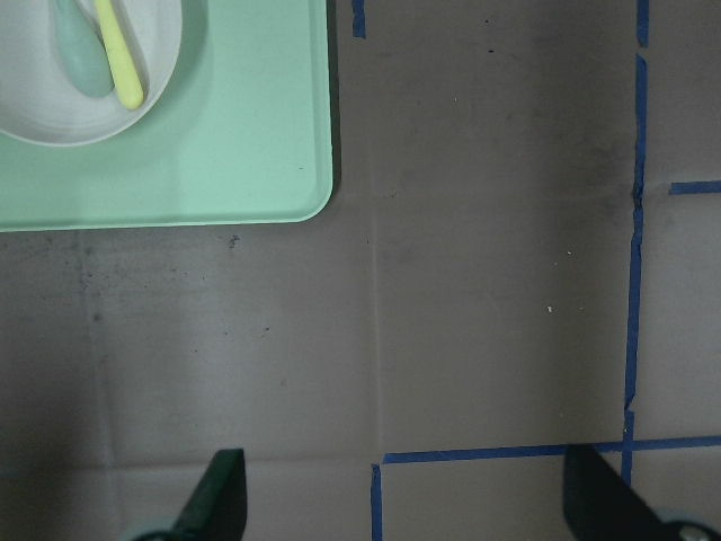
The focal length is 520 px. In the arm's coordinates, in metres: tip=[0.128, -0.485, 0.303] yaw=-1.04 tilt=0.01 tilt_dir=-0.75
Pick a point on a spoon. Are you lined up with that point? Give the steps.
Spoon: at (83, 56)
Spot straight below the gripper: (373, 305)
Offset right in the image ~ -0.234 m
Offset up in the image ~ 0.212 m
Image right, in the arm's axes = (cos(yaw), sin(yaw)) = (cos(-1.04), sin(-1.04)) = (0.506, -0.862)
Image up, in the arm's axes = (-sin(yaw), cos(yaw)) = (0.862, 0.506)
Move = offset right * image right + offset up * image up = -0.234 * (0.506, -0.862) + 0.212 * (0.862, 0.506) = (0.064, 0.309) m
New position = tip + move = (0.128, -0.485) + (0.064, 0.309) = (0.192, -0.176) m
Distance to move = sqrt(0.064**2 + 0.309**2) = 0.316 m
Lined up (within 0.02 m)? 0.316 >= 0.02, so no
